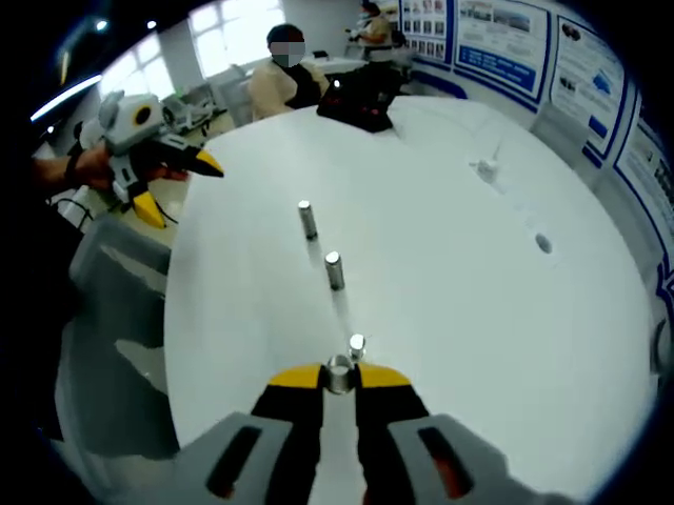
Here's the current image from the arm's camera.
**Question:** Please report the distance between the lens and point (504, 209). Report lengths in inches. Reply in plain English.
**Answer:** Point (504, 209) is at a depth of 11.6 in.

**Question:** Tell me how much more distant point (508, 229) is than point (497, 348). Report lengths in inches. Reply in plain English.
**Answer:** The depth gap between point (497, 348) and the farther point (508, 229) is 3.4 in.

**Question:** camera to point (490, 261) distance pls
Report lengths in inches. Reply in plain English.
**Answer:** Point (490, 261) lies at roughly 9.7 in from the camera.

